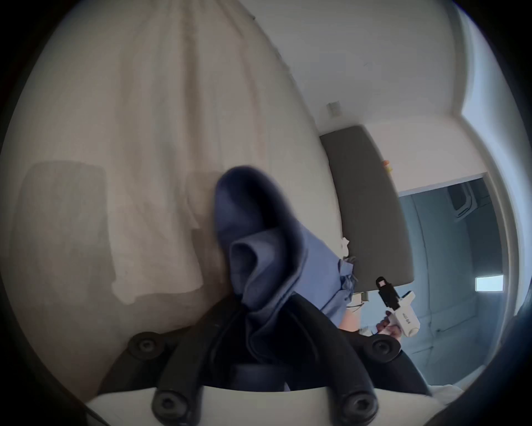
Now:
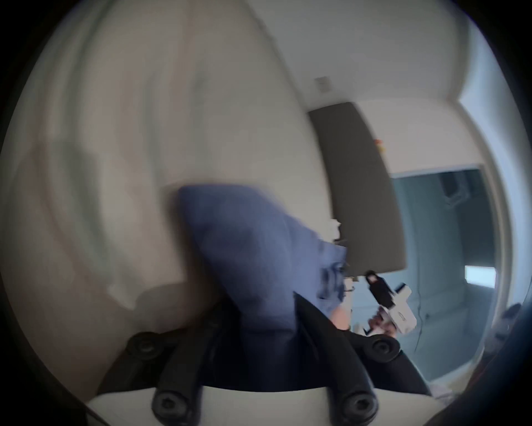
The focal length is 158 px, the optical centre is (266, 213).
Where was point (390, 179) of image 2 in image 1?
[397, 198]
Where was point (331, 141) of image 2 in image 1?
[341, 164]
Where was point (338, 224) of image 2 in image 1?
[347, 242]
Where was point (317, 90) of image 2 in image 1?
[328, 115]
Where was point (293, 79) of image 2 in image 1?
[306, 105]
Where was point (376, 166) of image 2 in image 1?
[384, 186]
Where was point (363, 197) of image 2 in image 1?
[372, 216]
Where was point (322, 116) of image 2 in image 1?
[333, 140]
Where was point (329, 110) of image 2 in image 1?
[339, 134]
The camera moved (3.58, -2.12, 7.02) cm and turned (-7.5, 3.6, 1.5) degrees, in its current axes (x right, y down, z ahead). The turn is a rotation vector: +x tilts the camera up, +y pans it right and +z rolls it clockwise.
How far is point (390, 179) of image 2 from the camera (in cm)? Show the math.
In image 1: (397, 198)
Lens distortion: too large to triangulate
Depth ≈ 86.8 cm
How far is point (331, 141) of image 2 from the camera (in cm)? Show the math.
In image 1: (341, 164)
Lens distortion: too large to triangulate
Depth ≈ 113.5 cm
